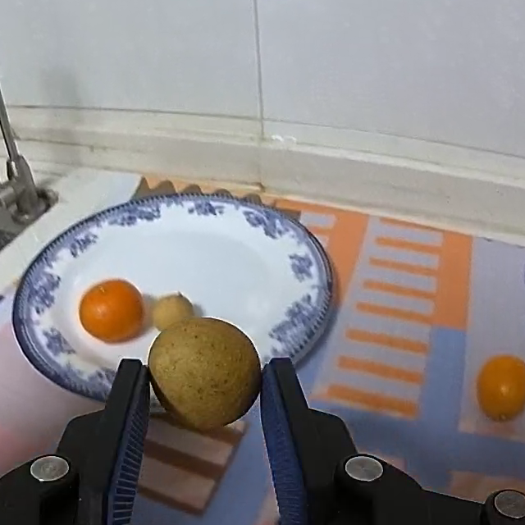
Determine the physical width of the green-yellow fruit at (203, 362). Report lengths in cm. Best guess: 2.5 centimetres.
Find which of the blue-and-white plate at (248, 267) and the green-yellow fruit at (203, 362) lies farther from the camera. The blue-and-white plate is more distant.
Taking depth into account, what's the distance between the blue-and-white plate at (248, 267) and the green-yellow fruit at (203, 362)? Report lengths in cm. About 25.2 centimetres.
